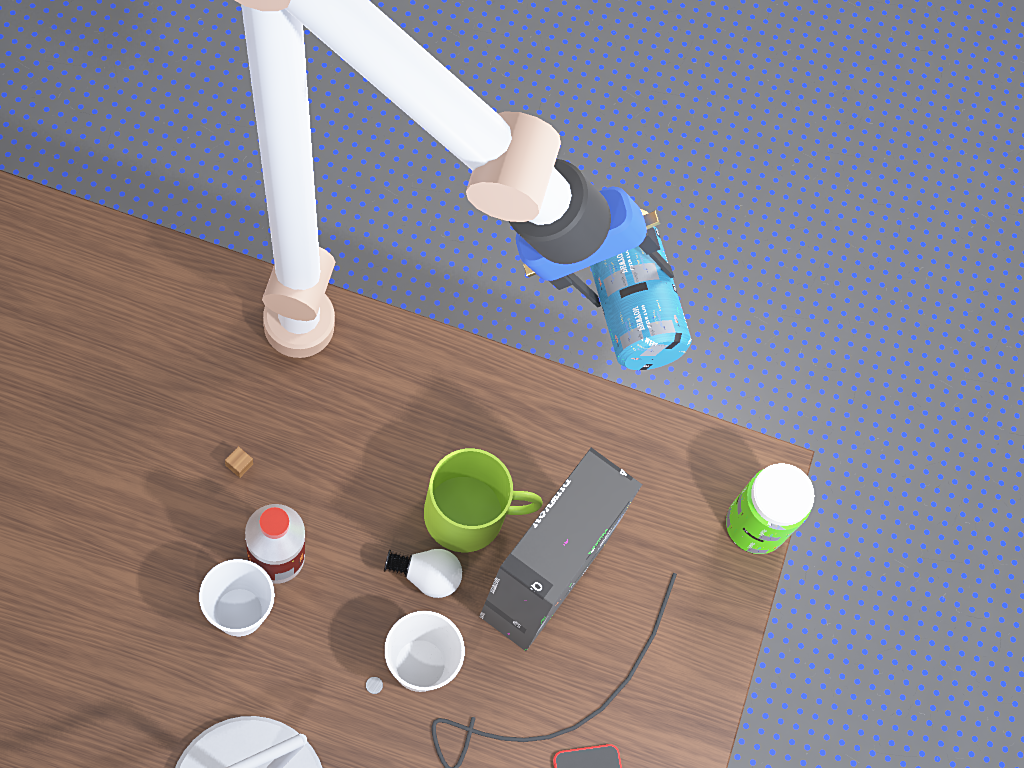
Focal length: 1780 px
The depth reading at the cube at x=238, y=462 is 1.95 m.
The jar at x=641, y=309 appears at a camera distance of 1.66 m.
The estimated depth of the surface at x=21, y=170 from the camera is 2.79 m.
